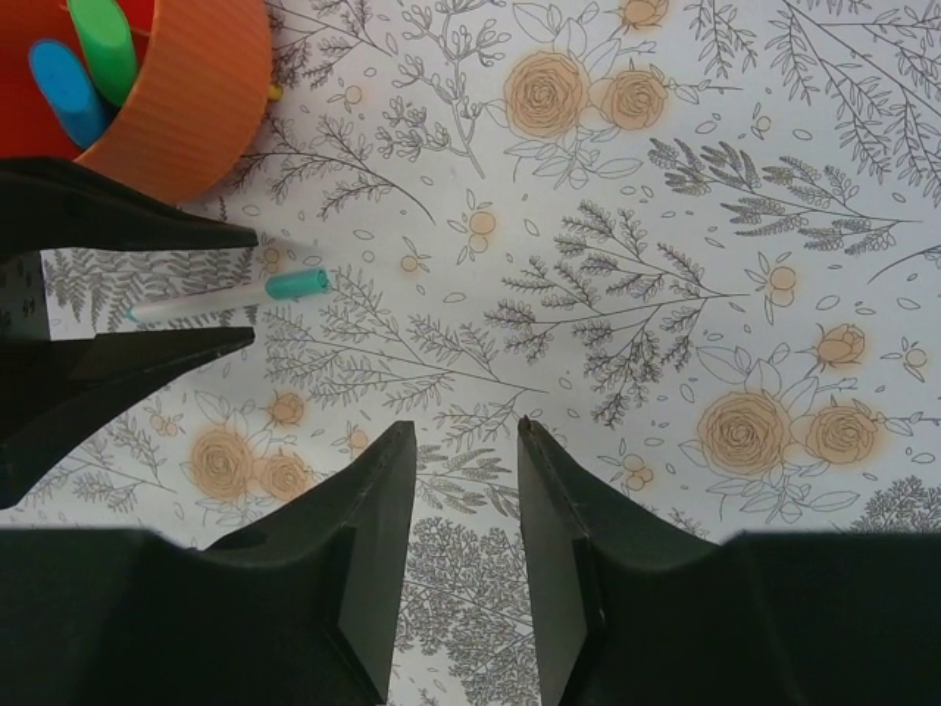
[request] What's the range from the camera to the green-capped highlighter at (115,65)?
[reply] 8.0 inches
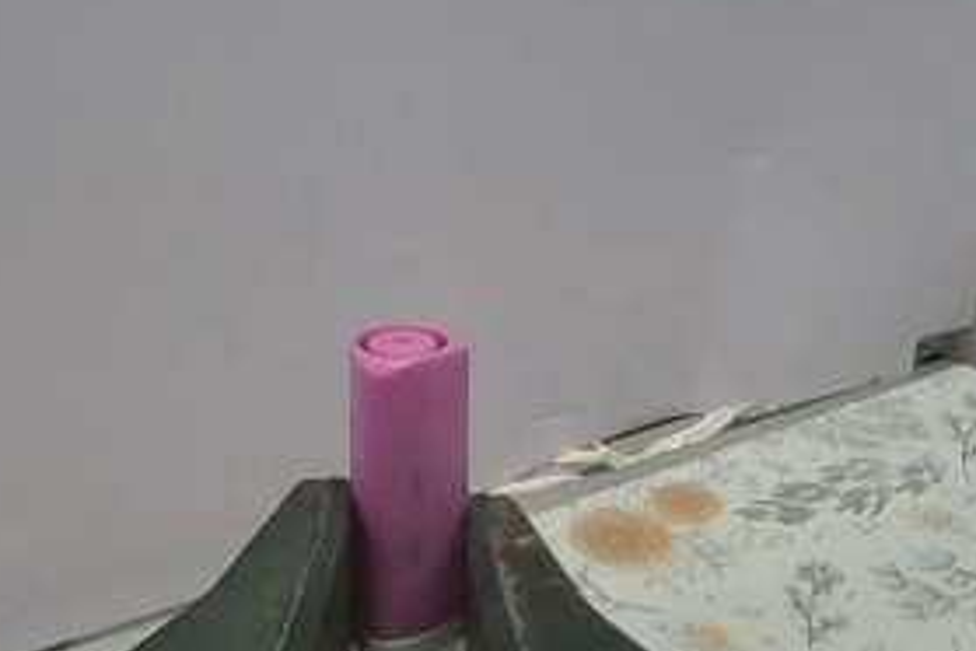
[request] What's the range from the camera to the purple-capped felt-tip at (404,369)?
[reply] 5.3 inches
